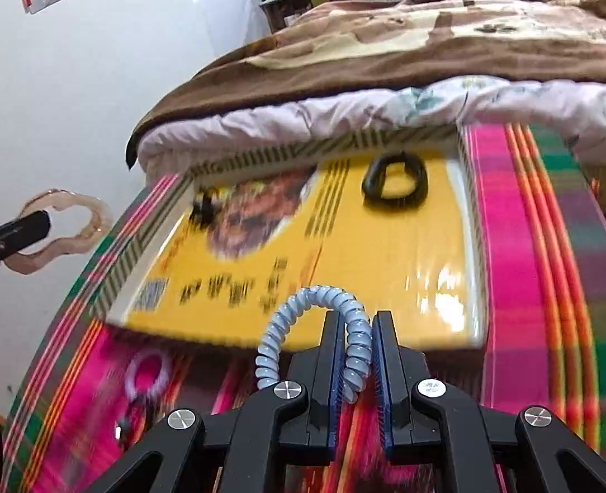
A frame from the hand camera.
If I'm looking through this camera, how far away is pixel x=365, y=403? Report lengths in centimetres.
It's roughly 17.8 cm from the lens.
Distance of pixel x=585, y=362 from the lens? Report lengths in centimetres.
Its depth is about 13.6 cm.
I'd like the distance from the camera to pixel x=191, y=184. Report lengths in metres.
Somewhere near 0.421 m.
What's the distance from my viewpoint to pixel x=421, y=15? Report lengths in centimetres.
Looks like 97.8 cm.
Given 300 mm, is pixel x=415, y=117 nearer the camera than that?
Nope.
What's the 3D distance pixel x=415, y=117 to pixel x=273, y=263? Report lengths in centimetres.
40.3 cm
